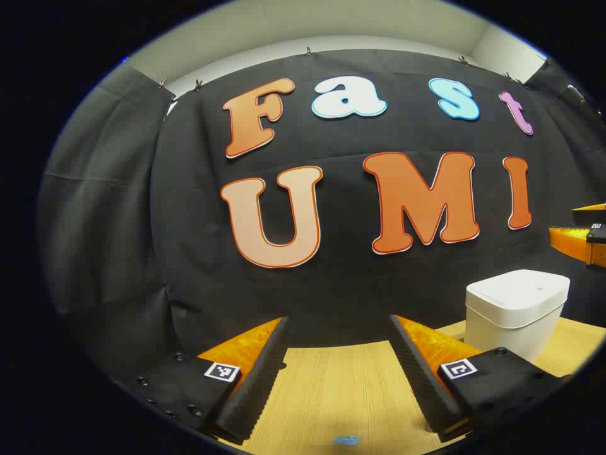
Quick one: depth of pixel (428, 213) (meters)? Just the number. 0.464
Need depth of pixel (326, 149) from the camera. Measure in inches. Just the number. 20.9
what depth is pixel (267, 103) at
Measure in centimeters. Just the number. 57.6
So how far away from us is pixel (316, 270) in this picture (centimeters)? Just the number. 57.9
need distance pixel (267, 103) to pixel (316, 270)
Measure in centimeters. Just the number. 65.5
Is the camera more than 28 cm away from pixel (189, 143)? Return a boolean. true
